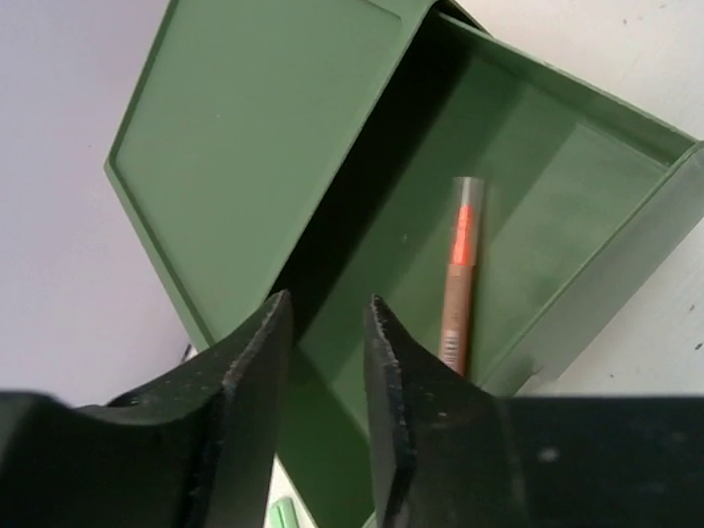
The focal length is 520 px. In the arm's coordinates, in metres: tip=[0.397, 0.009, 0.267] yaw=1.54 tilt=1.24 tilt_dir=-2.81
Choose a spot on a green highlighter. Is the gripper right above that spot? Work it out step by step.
Green highlighter: pixel (283, 514)
Spot straight below the gripper: (500, 324)
Gap right in the image ≈ -0.311 m
Gap up in the image ≈ -0.166 m
Image right, in the arm's axes = (cos(yaw), sin(yaw)) = (cos(1.54), sin(1.54)) = (0.031, 1.000)
Image up, in the arm's axes = (-sin(yaw), cos(yaw)) = (-1.000, 0.031)
Move = gap right × image right + gap up × image up = -0.311 × (0.031, 1.000) + (-0.166) × (-1.000, 0.031) = (0.156, -0.316) m
New position = tip + move = (0.397, 0.009) + (0.156, -0.316) = (0.553, -0.307) m
Length of the move = √(0.156² + (-0.316)²) = 0.352 m
Lined up (within 0.02 m)? 0.352 ≥ 0.02, so no
